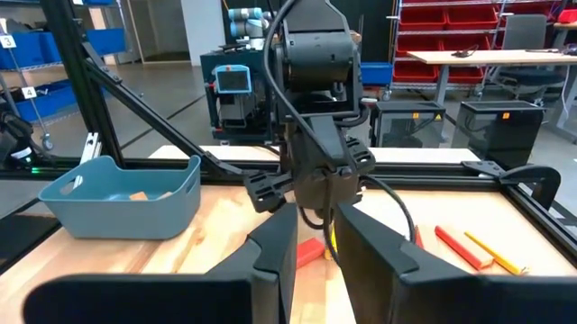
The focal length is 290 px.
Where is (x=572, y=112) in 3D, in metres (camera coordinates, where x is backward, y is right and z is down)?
(-3.003, 2.953, -0.532)

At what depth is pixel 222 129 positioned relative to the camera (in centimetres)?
275.0

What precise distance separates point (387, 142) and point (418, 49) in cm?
204.7

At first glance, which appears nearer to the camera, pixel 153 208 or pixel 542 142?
pixel 153 208

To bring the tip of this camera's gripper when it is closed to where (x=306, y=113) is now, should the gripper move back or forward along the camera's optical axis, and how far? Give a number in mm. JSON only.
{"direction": "forward", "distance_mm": 155}

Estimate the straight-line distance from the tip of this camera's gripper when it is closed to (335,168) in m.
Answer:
0.138

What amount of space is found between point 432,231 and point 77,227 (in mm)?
509

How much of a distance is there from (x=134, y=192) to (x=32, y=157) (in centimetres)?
30.8

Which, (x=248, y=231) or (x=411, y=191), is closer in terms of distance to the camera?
(x=248, y=231)

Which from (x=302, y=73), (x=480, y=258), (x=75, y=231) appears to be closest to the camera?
(x=302, y=73)

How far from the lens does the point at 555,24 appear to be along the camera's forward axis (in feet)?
9.089

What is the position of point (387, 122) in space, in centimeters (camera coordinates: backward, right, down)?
(-211.1, 70.9, -29.3)

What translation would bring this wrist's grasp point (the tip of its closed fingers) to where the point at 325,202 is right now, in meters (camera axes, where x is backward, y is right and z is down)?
(-0.157, 0.023, 0.017)

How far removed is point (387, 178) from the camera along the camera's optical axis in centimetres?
53.3

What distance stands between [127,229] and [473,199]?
54.8 cm

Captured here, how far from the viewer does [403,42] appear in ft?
11.639

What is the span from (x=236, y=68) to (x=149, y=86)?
2540 mm

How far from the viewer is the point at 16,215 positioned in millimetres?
491

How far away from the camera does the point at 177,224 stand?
1.376 ft

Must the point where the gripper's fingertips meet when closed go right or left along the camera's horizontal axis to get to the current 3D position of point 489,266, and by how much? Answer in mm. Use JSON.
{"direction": "right", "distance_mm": 237}

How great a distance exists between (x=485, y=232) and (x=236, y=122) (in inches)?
99.18

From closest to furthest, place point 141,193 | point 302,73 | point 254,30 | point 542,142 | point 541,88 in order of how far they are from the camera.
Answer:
point 302,73 < point 141,193 < point 254,30 < point 542,142 < point 541,88

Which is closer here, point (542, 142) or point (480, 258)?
point (480, 258)

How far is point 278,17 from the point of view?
0.261m

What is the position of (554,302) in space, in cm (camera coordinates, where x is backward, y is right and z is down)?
(-3.5, 3.2, 1.7)

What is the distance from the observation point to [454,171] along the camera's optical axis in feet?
1.821

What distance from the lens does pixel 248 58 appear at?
236.4 centimetres
